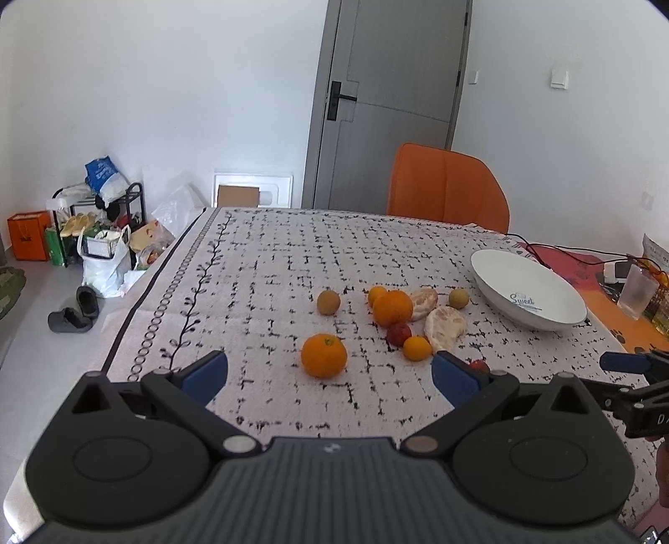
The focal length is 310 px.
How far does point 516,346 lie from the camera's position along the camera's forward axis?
1.036ft

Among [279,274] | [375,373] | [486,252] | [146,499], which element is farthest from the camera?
[486,252]

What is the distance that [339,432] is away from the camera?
209 millimetres

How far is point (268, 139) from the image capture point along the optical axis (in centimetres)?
160.6

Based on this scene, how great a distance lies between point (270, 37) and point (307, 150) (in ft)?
2.362

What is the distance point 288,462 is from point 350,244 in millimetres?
450

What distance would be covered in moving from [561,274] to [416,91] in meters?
1.483

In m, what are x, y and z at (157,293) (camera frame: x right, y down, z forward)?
(-0.199, 0.016, 0.315)

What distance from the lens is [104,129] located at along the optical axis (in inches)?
53.20

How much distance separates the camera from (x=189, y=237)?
0.449 metres

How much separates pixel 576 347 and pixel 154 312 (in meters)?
0.525

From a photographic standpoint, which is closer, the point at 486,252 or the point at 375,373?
the point at 375,373

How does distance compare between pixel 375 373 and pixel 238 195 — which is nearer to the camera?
pixel 375 373

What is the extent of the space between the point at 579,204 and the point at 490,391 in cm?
120.7

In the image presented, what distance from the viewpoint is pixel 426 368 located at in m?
0.279

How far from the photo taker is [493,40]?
1.161m

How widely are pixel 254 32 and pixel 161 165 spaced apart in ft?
3.080

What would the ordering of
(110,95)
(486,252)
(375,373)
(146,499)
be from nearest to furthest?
(146,499), (375,373), (486,252), (110,95)

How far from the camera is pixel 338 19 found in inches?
50.11

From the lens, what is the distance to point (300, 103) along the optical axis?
1.526 meters

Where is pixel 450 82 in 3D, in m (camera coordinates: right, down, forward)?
(0.731, -1.209, 1.534)

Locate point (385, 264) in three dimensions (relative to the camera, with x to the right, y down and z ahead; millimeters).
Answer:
(76, -21, 440)

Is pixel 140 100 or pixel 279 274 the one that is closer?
pixel 279 274
